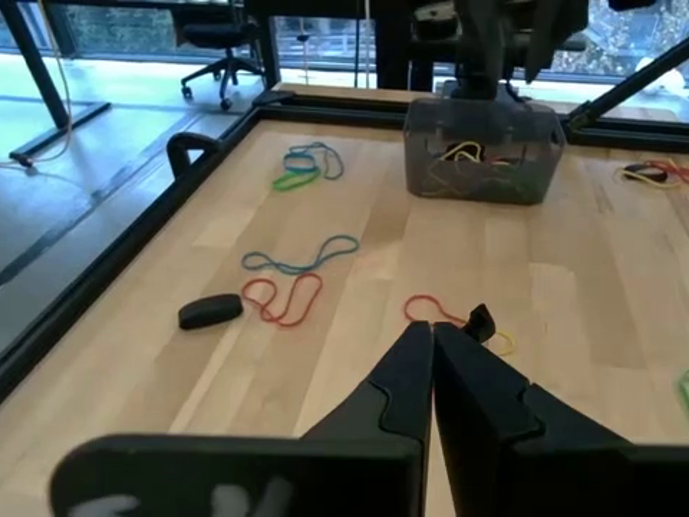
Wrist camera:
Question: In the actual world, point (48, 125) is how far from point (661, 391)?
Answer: About 3465 mm

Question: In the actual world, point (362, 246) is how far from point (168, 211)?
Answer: About 246 mm

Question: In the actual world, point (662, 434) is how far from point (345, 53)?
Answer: About 3139 mm

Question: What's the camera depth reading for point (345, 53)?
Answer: About 3087 mm

